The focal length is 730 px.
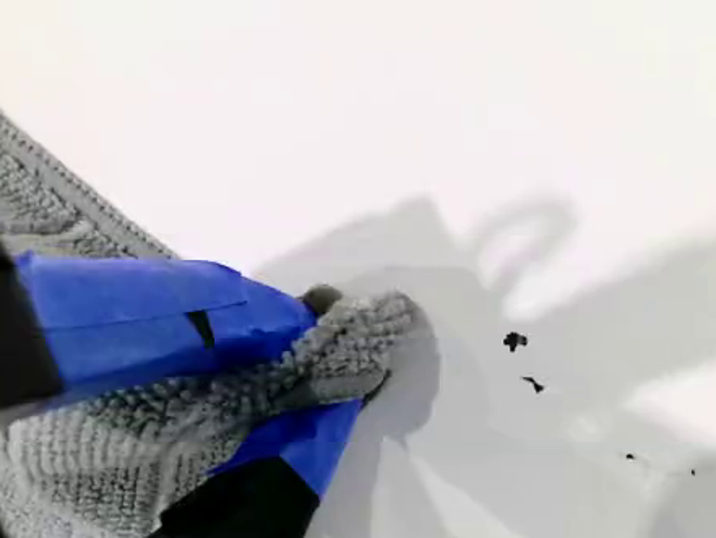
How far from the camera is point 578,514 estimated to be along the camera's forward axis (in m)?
0.137

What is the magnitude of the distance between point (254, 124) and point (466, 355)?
55 millimetres

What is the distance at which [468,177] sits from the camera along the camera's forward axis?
0.119 m

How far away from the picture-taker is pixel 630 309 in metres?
0.119

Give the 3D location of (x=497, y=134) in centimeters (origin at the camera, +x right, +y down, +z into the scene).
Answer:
(2.2, -2.1, 11.5)

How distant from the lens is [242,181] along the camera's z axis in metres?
0.130

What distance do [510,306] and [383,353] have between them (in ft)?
0.078

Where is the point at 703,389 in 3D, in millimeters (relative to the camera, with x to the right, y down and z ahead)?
(59, 20, 121)

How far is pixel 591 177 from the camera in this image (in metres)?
0.113

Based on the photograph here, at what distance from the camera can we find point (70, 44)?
13.0 centimetres

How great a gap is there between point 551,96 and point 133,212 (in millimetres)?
77

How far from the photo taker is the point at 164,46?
12.5 cm

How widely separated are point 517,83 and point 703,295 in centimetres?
4.5

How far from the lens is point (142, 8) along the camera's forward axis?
0.124 metres

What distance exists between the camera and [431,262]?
0.413ft

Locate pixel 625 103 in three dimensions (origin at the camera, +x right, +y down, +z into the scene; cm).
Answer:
(4.0, -2.5, 10.8)

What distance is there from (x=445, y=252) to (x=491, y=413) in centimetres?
3.2
